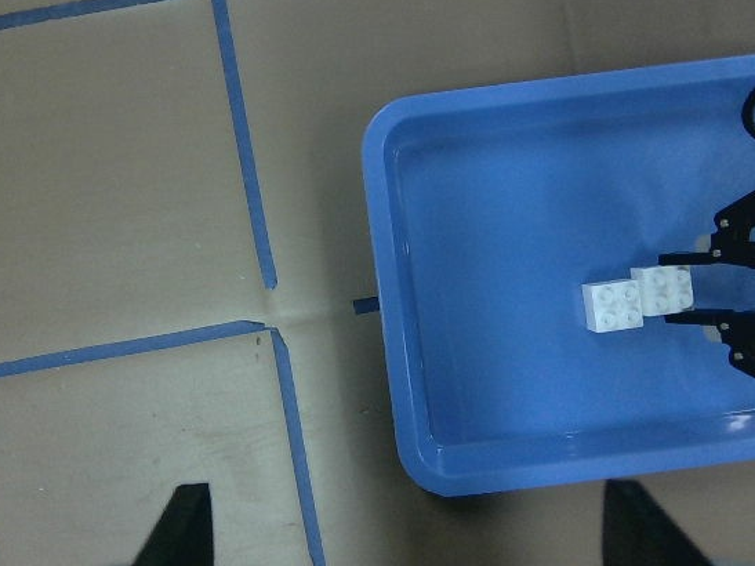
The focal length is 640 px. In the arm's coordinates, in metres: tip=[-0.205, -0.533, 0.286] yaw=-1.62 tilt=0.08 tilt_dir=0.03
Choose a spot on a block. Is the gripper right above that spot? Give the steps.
Block: pixel (613, 308)
Where the gripper would land: (383, 336)
Offset right in the picture ≈ 0.155 m
Offset up in the picture ≈ 0.017 m
Picture right, in the arm's axes = (cos(yaw), sin(yaw)) = (cos(-1.62), sin(-1.62)) = (-0.049, -0.999)
Picture up, in the arm's axes = (-sin(yaw), cos(yaw)) = (0.999, -0.049)
Move = offset right × picture right + offset up × picture up = 0.155 × (-0.049, -0.999) + 0.017 × (0.999, -0.049) = (0.009, -0.156) m
New position = tip + move = (-0.205, -0.533) + (0.009, -0.156) = (-0.196, -0.689) m
Length of the move = √(0.009² + (-0.156)²) = 0.156 m
Lined up (within 0.02 m)? 0.156 ≥ 0.02, so no
